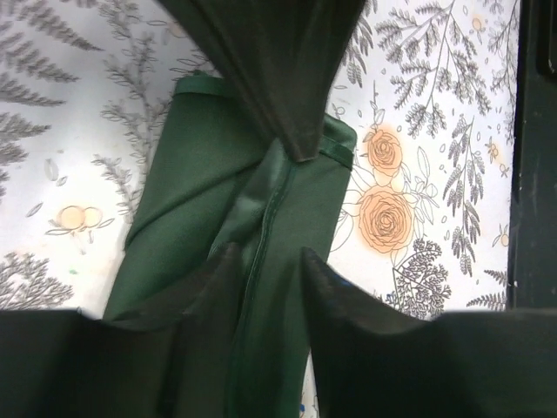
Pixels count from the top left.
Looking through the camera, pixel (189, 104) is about 0.150 metres away.
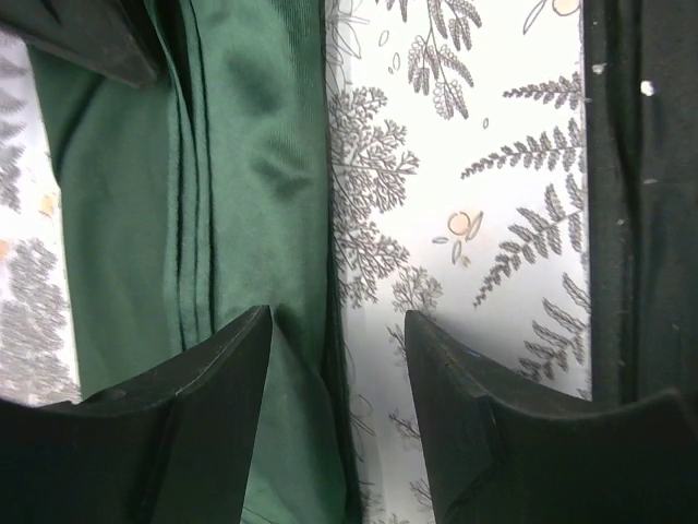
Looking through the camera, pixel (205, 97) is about 0.178 metres away.
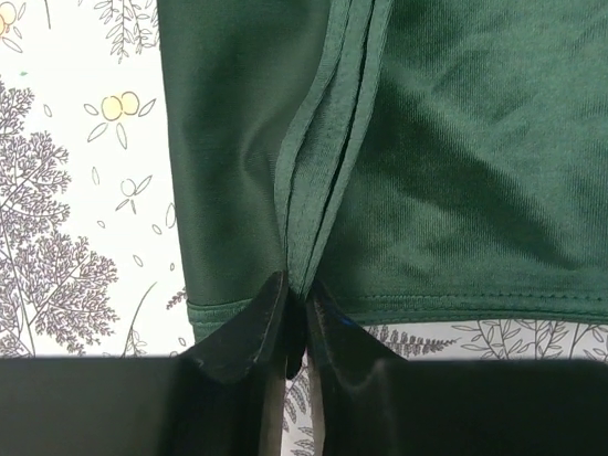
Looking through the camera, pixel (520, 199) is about 0.144 metres away.
